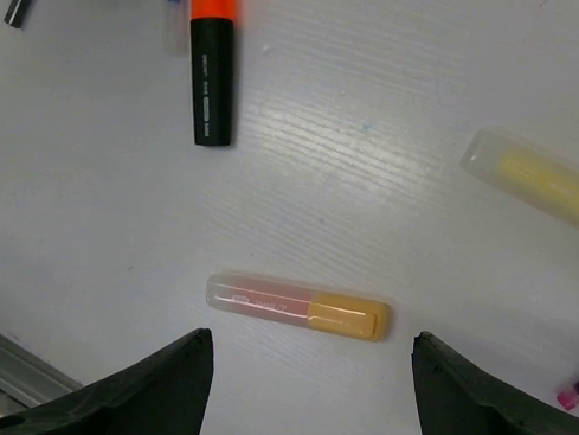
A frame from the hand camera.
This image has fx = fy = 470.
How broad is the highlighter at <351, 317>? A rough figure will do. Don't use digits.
twenty-four millimetres
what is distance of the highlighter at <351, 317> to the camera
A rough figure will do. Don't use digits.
two hundred seventy-one millimetres
